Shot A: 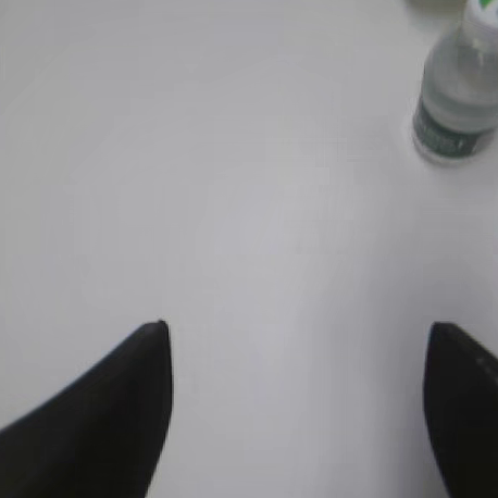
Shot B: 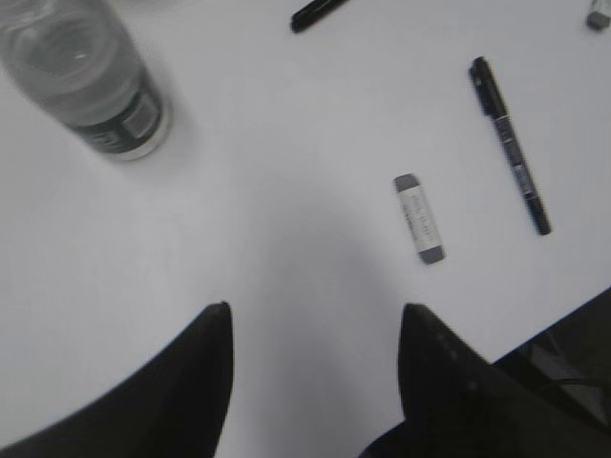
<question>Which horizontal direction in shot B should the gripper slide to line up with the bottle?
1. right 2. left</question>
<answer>2</answer>
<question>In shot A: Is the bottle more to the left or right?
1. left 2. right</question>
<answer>2</answer>
